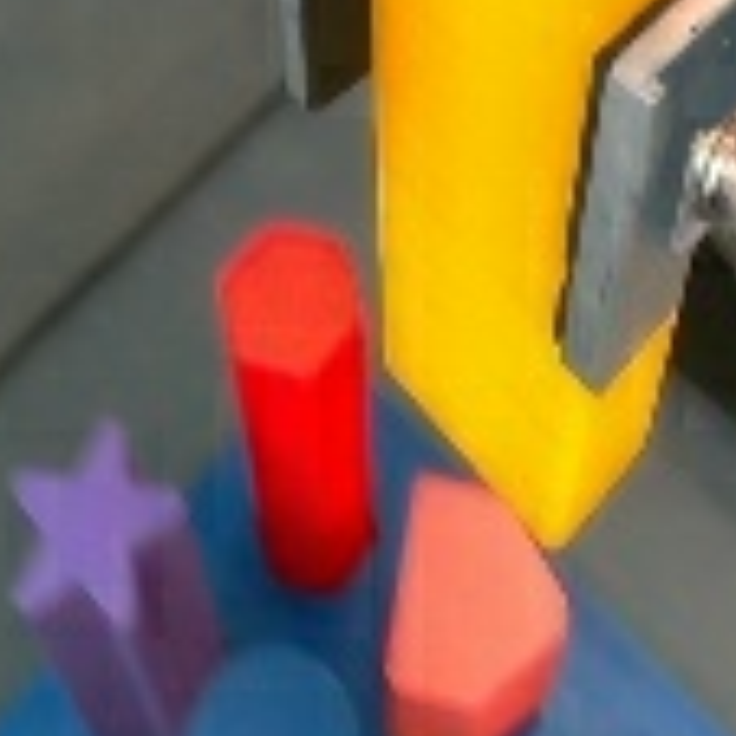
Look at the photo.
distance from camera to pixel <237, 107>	505 mm.
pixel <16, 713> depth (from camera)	338 mm.
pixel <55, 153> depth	460 mm.
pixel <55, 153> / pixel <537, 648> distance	285 mm.
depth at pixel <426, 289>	184 mm.
